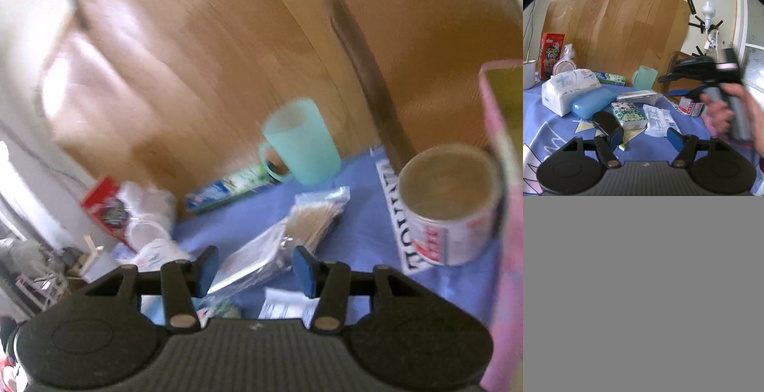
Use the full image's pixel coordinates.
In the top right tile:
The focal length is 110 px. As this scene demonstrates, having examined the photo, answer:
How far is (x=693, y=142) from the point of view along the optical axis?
0.084 metres

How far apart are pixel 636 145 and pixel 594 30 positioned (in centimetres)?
50.3

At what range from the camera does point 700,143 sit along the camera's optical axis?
8.5cm

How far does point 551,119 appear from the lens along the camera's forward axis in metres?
0.153

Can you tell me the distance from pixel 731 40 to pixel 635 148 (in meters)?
0.913

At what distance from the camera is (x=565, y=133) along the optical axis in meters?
0.145

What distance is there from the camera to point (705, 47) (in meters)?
0.516

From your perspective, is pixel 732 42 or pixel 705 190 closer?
pixel 705 190

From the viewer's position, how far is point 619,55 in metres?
0.473

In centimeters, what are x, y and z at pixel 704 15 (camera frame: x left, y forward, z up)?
(-29.7, 37.5, 44.7)

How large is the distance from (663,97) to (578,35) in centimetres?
49.1

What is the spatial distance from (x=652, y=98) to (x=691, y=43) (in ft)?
1.420

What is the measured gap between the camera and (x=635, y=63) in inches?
19.92

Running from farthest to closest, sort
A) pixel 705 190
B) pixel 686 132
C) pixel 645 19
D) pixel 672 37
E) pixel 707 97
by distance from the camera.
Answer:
pixel 672 37, pixel 645 19, pixel 686 132, pixel 707 97, pixel 705 190

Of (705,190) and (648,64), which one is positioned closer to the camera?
(705,190)

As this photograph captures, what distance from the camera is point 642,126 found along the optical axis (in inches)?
8.70

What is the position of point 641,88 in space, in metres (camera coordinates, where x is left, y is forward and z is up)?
(0.021, 0.463, 0.062)

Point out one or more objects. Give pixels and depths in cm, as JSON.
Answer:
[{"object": "green-patterned pocket tissue pack", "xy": [628, 115], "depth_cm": 21.6}, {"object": "blue-clothed counter", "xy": [558, 128], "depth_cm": 14.7}]
